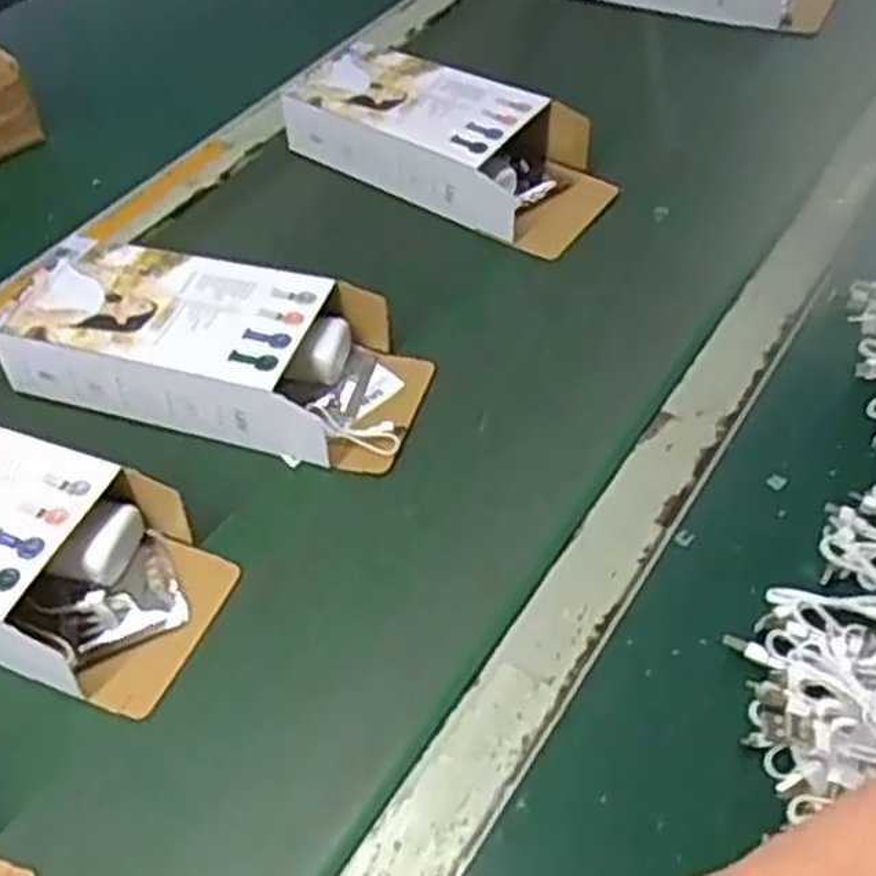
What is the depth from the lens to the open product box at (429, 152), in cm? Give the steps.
Edge pixels: (296, 80), (607, 208)
True size across the line of sight ≈ 25.7 cm
Size in pixels = √((607 - 296)² + (208 - 80)²) = 336 px
Focal length ≈ 950 px
Depth = focal length × true size / size in pixels = 950 × 25.7 / 336 = 72.7 cm
